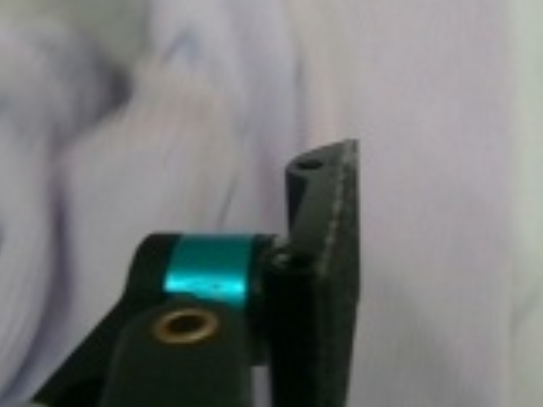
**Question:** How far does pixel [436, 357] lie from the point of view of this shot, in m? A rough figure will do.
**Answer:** Roughly 0.17 metres

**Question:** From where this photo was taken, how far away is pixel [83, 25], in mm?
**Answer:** Roughly 243 millimetres

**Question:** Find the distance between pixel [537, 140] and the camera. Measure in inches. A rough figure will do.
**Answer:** Roughly 8 inches

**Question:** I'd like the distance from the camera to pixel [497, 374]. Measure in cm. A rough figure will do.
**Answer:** Roughly 16 centimetres

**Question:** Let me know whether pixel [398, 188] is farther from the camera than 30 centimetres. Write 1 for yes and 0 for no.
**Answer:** 0

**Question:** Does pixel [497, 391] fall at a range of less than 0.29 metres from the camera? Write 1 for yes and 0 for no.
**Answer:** 1

